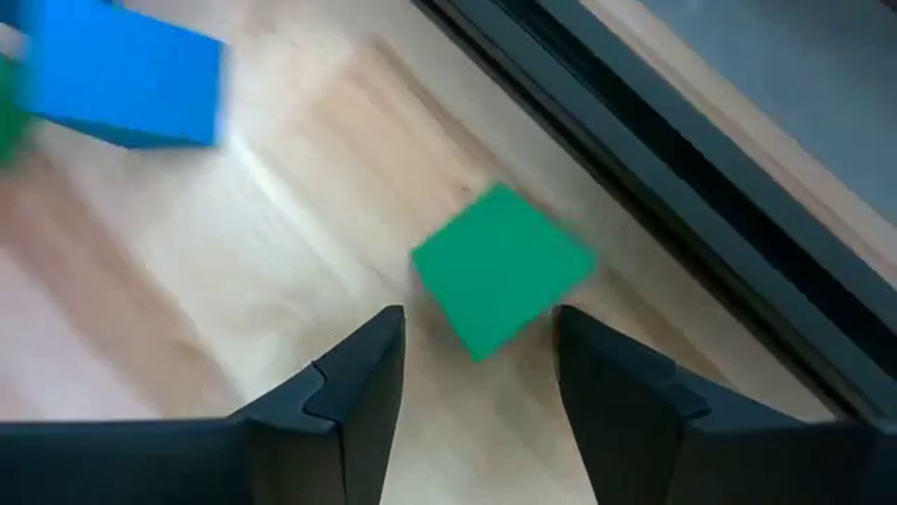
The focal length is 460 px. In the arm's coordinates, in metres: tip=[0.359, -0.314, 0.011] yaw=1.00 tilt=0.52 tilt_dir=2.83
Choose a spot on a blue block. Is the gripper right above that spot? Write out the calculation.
Blue block: at (125, 77)
Where the gripper would land: (491, 330)
Gap right in the image ≈ -0.089 m
Gap up in the image ≈ 0.062 m
Image right, in the arm's axes = (cos(yaw), sin(yaw)) = (cos(1.00), sin(1.00)) = (0.540, 0.841)
Image up, in the arm's axes = (-sin(yaw), cos(yaw)) = (-0.841, 0.540)
Move = gap right × image right + gap up × image up = -0.089 × (0.540, 0.841) + 0.062 × (-0.841, 0.540) = (-0.100, -0.041) m
Goal = tip + move = (0.359, -0.314) + (-0.100, -0.041) = (0.259, -0.355) m
Length of the move = √((-0.100)² + (-0.041)²) = 0.108 m
Lined up (within 0.02 m)? 0.108 ≥ 0.02, so no
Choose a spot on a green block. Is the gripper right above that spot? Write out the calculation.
Green block: at (499, 274)
Where the gripper would land: (491, 330)
Gap right in the image ≈ 0.002 m
Gap up in the image ≈ 0.013 m
Image right, in the arm's axes = (cos(yaw), sin(yaw)) = (cos(1.00), sin(1.00)) = (0.540, 0.841)
Image up, in the arm's axes = (-sin(yaw), cos(yaw)) = (-0.841, 0.540)
Move = gap right × image right + gap up × image up = 0.002 × (0.540, 0.841) + 0.013 × (-0.841, 0.540) = (-0.010, 0.009) m
Goal = tip + move = (0.359, -0.314) + (-0.010, 0.009) = (0.349, -0.305) m
Length of the move = √((-0.010)² + 0.009²) = 0.013 m
Lined up (within 0.02 m)? 0.013 < 0.02, so yes
